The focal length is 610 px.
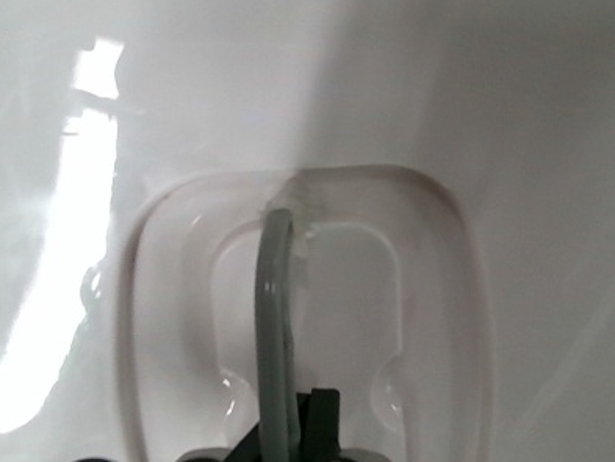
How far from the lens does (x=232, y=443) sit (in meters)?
0.270

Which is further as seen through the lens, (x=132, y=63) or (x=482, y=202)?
(x=482, y=202)

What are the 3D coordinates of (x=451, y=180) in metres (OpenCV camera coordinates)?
(0.066, -0.023, 0.274)

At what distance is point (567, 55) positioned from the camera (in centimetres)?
26.3

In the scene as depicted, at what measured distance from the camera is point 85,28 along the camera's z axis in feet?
0.818

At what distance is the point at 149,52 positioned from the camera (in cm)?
25.2

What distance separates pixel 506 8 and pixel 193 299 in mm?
184

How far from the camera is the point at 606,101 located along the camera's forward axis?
276 millimetres

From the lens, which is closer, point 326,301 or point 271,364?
point 271,364

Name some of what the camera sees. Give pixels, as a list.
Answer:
- clear handle (279, 332)

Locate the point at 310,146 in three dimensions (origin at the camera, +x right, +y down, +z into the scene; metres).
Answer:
(0.002, -0.037, 0.262)

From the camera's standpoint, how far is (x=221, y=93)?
25.5cm

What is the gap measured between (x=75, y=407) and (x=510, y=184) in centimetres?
23.0

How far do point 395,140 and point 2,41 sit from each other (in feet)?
0.550

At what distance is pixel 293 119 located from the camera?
0.847ft

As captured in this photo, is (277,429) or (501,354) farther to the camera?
(501,354)

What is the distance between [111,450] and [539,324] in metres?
0.211

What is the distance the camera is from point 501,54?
25.9 cm
